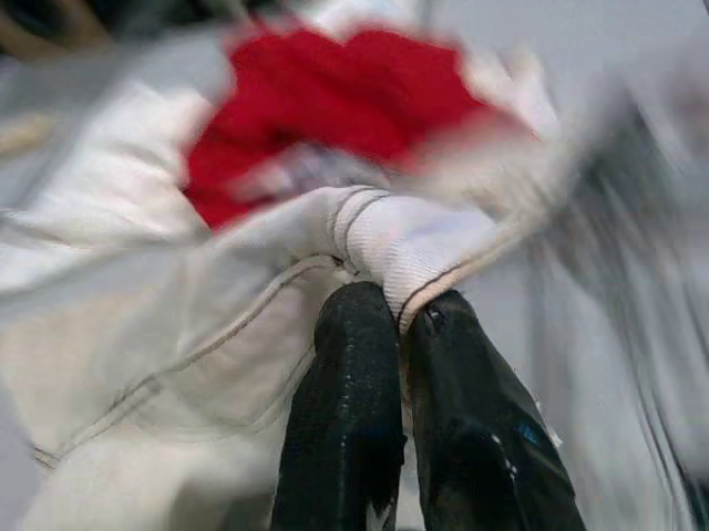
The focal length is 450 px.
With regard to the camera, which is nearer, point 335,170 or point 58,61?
point 335,170

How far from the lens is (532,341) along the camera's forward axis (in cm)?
27.9

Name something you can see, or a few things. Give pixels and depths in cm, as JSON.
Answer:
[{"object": "jacket", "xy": [410, 250], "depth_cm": 8.4}]

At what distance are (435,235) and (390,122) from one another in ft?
1.03

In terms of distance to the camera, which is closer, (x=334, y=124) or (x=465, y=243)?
(x=465, y=243)

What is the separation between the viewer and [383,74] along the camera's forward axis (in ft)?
1.25

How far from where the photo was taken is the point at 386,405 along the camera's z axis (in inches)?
2.44

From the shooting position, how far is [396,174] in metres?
0.36

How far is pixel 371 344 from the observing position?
0.224 feet

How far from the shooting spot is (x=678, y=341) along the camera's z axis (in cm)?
25.4

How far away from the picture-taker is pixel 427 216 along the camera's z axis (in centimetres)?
9.4

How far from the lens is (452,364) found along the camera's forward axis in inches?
2.57

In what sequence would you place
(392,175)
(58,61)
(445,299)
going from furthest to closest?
(58,61) > (392,175) > (445,299)

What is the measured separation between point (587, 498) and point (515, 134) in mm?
261

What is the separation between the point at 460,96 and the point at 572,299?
0.653 ft

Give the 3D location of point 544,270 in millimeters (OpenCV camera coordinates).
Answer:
(122, 3, 300)

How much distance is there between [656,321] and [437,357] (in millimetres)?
255

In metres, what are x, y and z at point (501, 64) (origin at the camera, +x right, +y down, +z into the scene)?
(0.132, -0.188, 0.421)
